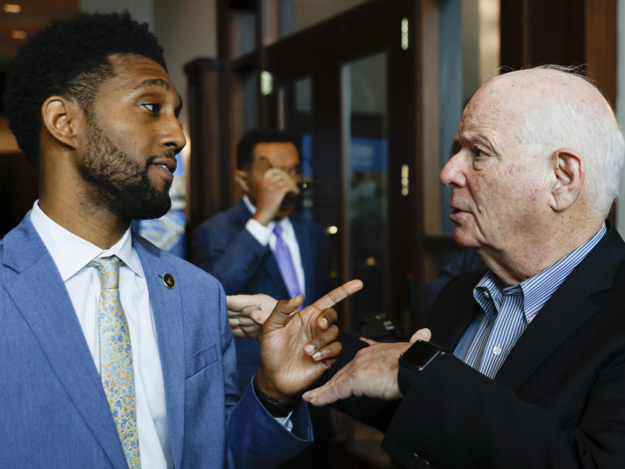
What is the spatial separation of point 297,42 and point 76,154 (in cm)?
288

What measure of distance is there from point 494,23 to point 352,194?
4.10ft

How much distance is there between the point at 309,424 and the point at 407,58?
2.10 m

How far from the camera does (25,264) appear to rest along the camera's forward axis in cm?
103

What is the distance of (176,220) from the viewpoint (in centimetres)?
510

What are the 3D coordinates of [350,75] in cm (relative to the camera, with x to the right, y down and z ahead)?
(22, -92, 335)

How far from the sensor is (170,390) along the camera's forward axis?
3.64 ft

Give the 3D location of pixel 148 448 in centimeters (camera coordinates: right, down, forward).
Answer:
(-30, 39, 106)

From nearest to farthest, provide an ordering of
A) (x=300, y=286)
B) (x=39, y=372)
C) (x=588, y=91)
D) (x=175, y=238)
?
(x=39, y=372)
(x=588, y=91)
(x=300, y=286)
(x=175, y=238)

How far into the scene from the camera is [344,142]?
338cm

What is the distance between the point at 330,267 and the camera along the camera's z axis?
325 centimetres

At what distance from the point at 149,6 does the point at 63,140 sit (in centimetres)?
570

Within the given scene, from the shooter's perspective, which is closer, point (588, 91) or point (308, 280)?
point (588, 91)

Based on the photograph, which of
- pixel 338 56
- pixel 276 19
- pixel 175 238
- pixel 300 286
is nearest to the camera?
pixel 300 286

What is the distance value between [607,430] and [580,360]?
5.4 inches

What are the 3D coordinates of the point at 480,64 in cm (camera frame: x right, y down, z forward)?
(75, -76, 258)

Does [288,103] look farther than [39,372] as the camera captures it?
Yes

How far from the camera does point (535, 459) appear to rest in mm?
902

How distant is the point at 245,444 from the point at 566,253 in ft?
2.53

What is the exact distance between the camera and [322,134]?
11.6 feet

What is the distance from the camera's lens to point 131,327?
3.74 feet

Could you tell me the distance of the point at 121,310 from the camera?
111 cm
